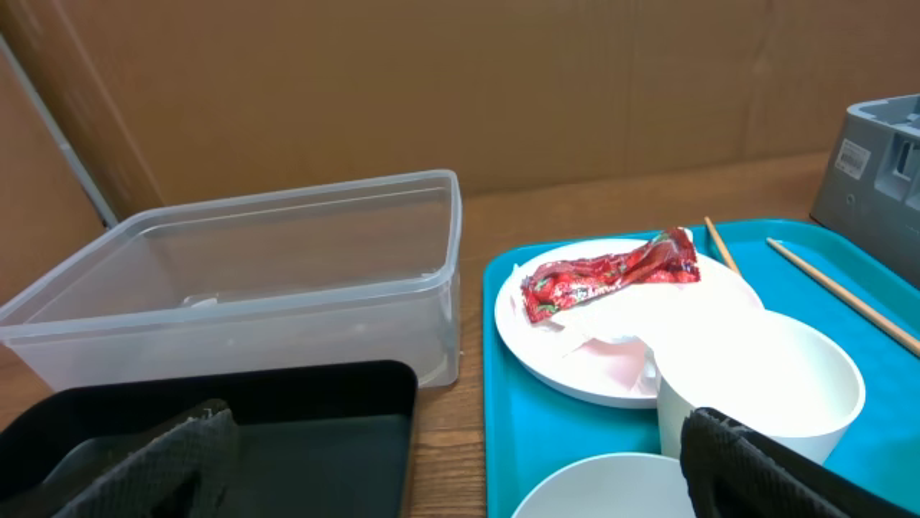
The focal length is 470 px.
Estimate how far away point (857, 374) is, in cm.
18.6
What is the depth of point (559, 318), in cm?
33.5
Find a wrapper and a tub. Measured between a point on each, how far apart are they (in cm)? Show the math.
Wrapper: pixel (611, 274), depth ≈ 35.5 cm
Tub: pixel (259, 274), depth ≈ 47.6 cm
Offset in the image plane ≈ 32.1 cm
Depth offset = 47.6 - 35.5 = 12.1 cm
Total distance = √(offset in the image plane² + depth offset²) = √(32.1² + 12.1²) = 34.3 cm
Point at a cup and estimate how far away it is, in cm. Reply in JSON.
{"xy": [762, 382], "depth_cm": 19.9}
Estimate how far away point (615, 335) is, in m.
0.314
